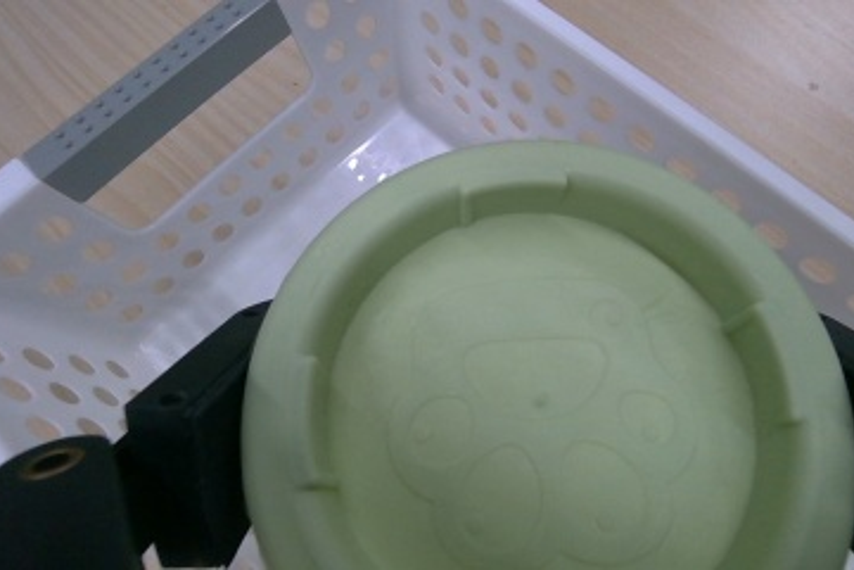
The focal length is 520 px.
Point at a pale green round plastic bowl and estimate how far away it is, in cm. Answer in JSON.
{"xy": [546, 397], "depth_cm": 7.2}
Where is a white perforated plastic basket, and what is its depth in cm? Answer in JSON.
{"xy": [454, 74], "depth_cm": 18.8}
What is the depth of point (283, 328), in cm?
7.0
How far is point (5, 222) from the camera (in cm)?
13.2
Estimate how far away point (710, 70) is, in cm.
22.4
